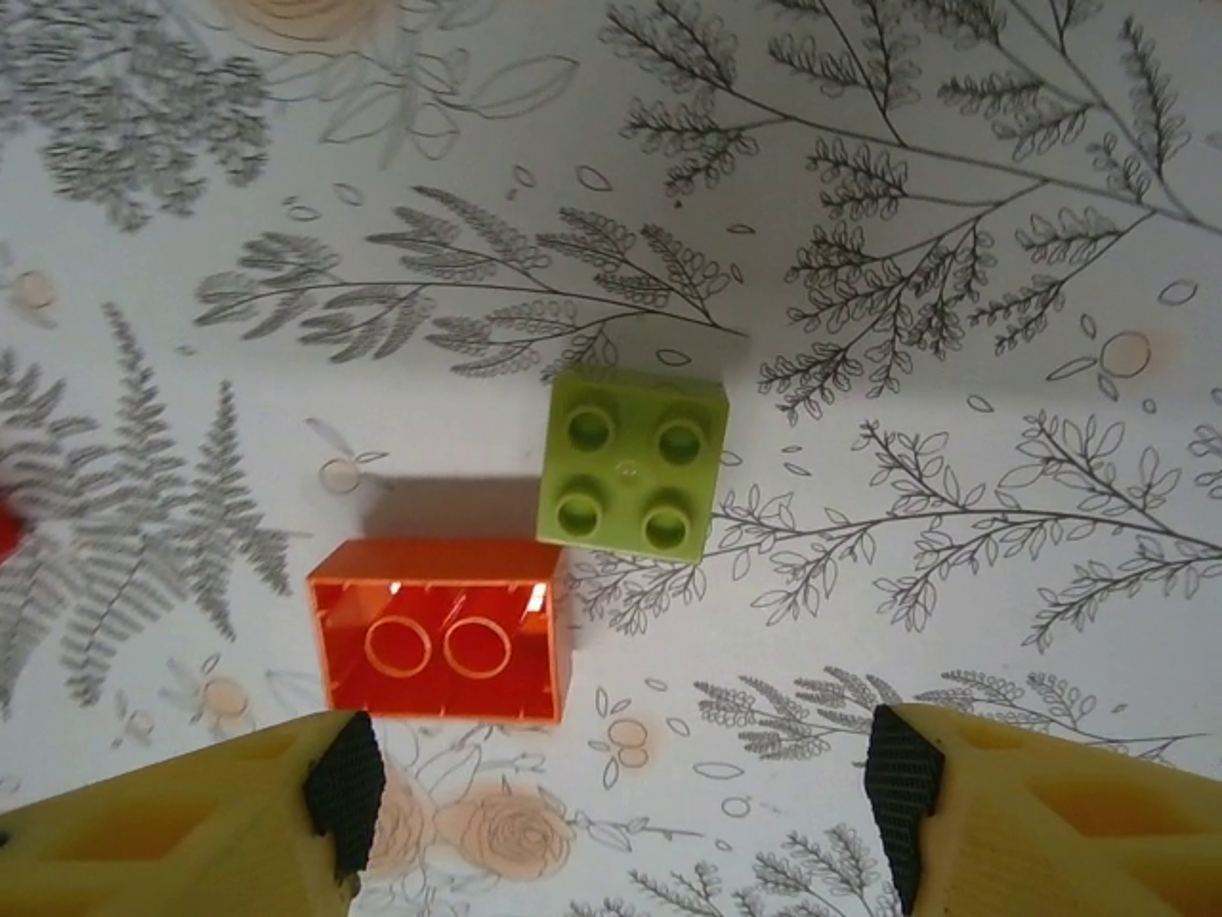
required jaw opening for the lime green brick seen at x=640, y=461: 3.1 centimeters
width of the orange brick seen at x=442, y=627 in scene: 4.8 centimeters
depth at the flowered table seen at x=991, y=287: 14.0 centimeters
